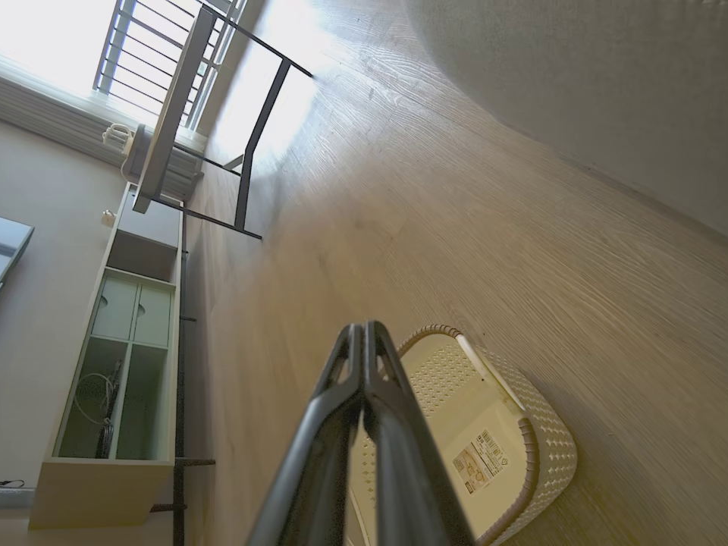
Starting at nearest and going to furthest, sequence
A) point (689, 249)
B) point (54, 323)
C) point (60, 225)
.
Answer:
point (689, 249), point (54, 323), point (60, 225)

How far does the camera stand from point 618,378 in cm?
44.0

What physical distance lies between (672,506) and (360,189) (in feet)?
3.219

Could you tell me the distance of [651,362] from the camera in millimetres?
420

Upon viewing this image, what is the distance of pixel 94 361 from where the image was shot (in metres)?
1.465

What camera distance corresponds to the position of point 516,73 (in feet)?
0.944

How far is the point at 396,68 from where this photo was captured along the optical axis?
1248 millimetres

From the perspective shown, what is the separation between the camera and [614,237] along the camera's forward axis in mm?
500

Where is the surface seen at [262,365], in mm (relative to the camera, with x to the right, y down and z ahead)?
(-354, 326, 1312)

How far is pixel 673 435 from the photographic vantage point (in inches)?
15.04

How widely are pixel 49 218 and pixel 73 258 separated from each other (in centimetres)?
41.5

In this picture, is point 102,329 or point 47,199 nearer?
point 102,329

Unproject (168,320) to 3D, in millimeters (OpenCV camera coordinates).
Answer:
(-909, 222, 1739)

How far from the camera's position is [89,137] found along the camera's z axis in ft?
10.323

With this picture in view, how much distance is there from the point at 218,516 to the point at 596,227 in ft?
4.429

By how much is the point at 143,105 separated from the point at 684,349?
4.148 meters

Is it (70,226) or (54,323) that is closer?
(54,323)

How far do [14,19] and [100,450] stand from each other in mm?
3547

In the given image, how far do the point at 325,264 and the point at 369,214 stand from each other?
22.5 centimetres

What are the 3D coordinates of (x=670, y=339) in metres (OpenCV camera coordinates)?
(0.337, 0.073, 0.413)

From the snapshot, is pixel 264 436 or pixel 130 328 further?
pixel 130 328

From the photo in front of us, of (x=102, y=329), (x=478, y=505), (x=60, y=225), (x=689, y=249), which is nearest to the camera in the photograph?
(x=689, y=249)

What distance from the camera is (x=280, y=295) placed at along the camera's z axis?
140.0 centimetres
